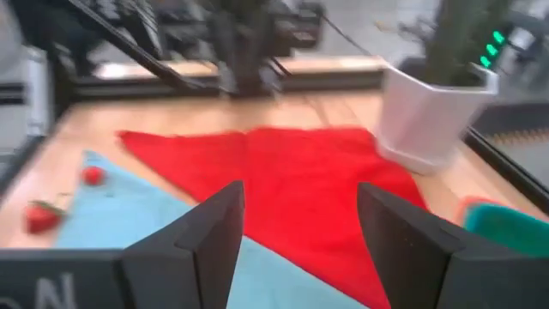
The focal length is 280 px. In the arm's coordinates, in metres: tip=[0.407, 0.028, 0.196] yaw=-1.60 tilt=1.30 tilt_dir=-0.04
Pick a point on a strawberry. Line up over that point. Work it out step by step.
Strawberry: at (45, 215)
Going straight down, the gripper lands: below the image
Error right in the image: about -0.268 m
Error up in the image: about 0.133 m
Image right, in the arm's axes = (cos(yaw), sin(yaw)) = (cos(-1.60), sin(-1.60)) = (-0.029, -1.000)
Image up, in the arm's axes = (-sin(yaw), cos(yaw)) = (1.000, -0.029)
Move = error right * image right + error up * image up = -0.268 * (-0.029, -1.000) + 0.133 * (1.000, -0.029) = (0.141, 0.264) m
New position = tip + move = (0.407, 0.028) + (0.141, 0.264) = (0.548, 0.292) m
Distance to move = sqrt(0.141^2 + 0.264^2) = 0.299 m
Lined up before moving (within 0.02 m)? 0.299 >= 0.02, so no
